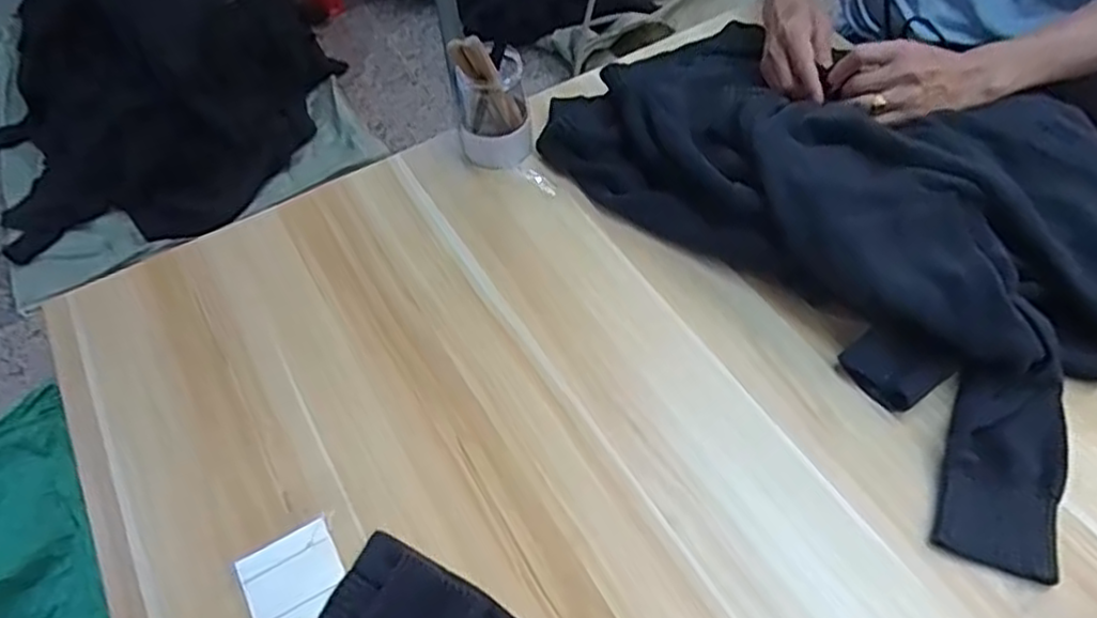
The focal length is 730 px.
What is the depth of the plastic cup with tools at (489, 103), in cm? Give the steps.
Endpoints: (476, 36), (494, 169)
Actual span: about 15.5 cm
Span in pixels = sqrt((494 - 476)^2 + (169 - 36)^2) = 134 px
Depth = focal length * actual span / span in pixels = 730 * 15.5 / 134 = 84.4 cm
